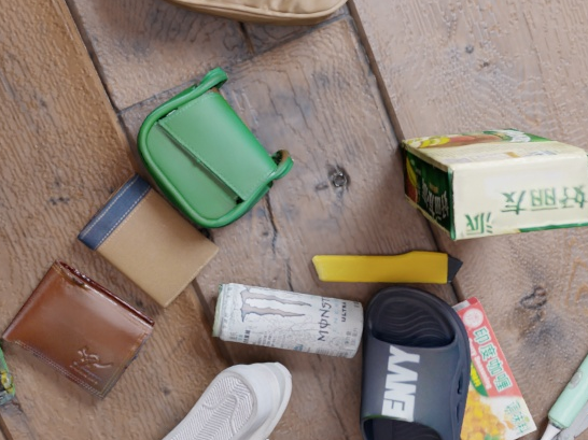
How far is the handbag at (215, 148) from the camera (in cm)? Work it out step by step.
Edges: (163, 103), (247, 212)
True span ≈ 13.3 cm
Apparent span = √((247 - 163)² + (212 - 103)²) = 138 px
Focal length ≈ 990 px
Depth = focal length · true span / apparent span = 990 · 13.3 / 138 = 95.4 cm
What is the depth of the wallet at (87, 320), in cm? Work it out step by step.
Edges: (28, 297), (130, 363)
True span ≈ 12.3 cm
Apparent span = √((130 - 28)² + (363 - 297)²) = 121 px
Depth = focal length · true span / apparent span = 990 · 12.3 / 121 = 100.6 cm
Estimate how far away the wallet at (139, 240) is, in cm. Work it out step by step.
Edges: (106, 202), (192, 280)
True span ≈ 11.6 cm
Apparent span = √((192 - 106)² + (280 - 202)²) = 116 px
Depth = focal length · true span / apparent span = 990 · 11.6 / 116 = 99.0 cm
